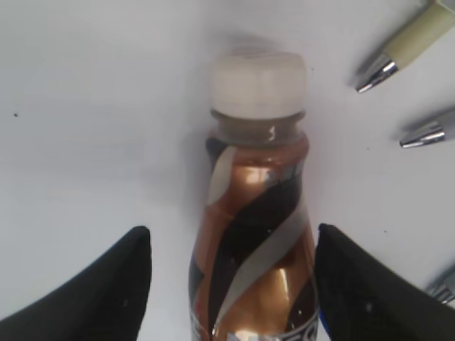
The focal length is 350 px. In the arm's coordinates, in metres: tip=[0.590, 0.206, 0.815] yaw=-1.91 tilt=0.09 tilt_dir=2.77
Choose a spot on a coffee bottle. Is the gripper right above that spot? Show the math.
Coffee bottle: pixel (252, 234)
Going straight down, the gripper lands at: (234, 242)
Gap right in the picture ≈ 0.006 m
Gap up in the picture ≈ 0.004 m
Picture right, in the arm's axes = (cos(yaw), sin(yaw)) = (cos(-1.91), sin(-1.91)) = (-0.333, -0.943)
Picture up, in the arm's axes = (-sin(yaw), cos(yaw)) = (0.943, -0.333)
Move = gap right * picture right + gap up * picture up = 0.006 * (-0.333, -0.943) + 0.004 * (0.943, -0.333) = (0.002, -0.007) m
Goal = tip + move = (0.590, 0.206) + (0.002, -0.007) = (0.592, 0.199) m
Distance to move = sqrt(0.002^2 + (-0.007)^2) = 0.007 m
Lined up (within 0.02 m)? 0.007 < 0.02, so yes
